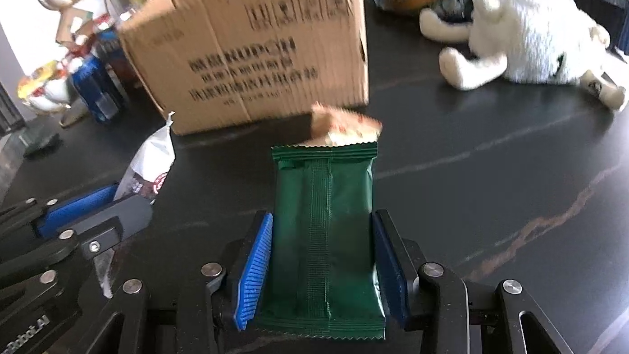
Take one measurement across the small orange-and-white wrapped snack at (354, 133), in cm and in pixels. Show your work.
Physical size ≈ 6.2 cm
Edge pixels: (311, 124), (378, 139)
Size in pixels = √((378 - 311)² + (139 - 124)²) = 69 px
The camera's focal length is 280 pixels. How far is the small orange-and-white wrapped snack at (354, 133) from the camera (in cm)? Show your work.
Depth = focal length · physical size / size in pixels = 280 · 6.2 / 69 = 25.2 cm
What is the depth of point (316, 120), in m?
0.25
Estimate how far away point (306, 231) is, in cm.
11.4
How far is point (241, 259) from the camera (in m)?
0.08
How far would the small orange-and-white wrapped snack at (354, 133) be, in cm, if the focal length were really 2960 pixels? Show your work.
Depth = focal length · physical size / size in pixels = 2960 · 6.2 / 69 = 266.0 cm
